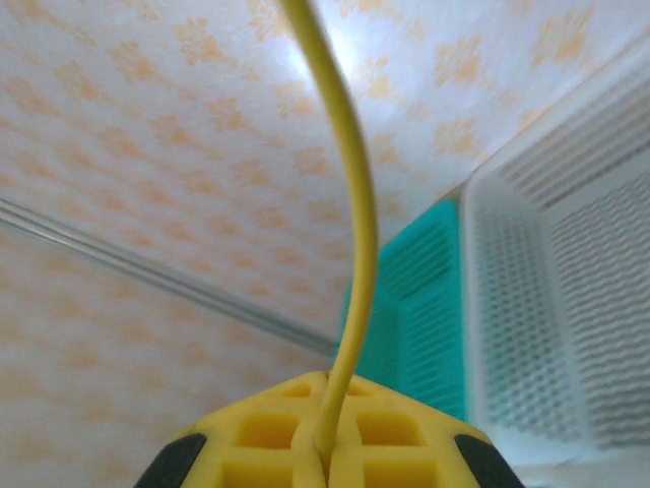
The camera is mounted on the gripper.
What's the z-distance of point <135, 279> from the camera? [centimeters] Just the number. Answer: 78.7
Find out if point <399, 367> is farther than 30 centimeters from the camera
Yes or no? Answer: yes
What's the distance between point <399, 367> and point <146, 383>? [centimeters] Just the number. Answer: 45.0
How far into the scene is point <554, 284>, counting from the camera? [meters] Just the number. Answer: 0.440
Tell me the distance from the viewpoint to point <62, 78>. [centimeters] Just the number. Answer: 50.2
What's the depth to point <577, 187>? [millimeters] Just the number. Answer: 456
